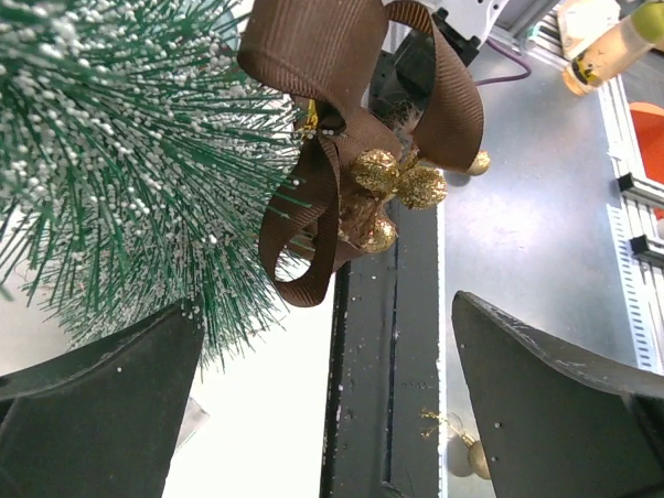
- the point at (356, 426) or the point at (513, 462) nearer to camera
= point at (513, 462)
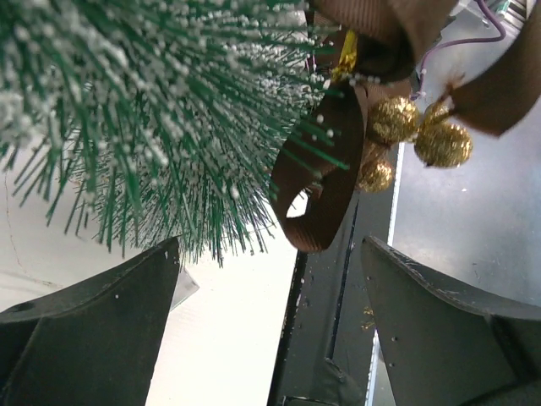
- the point at (213, 345) or the point at (90, 349) nearer to camera
= point at (90, 349)
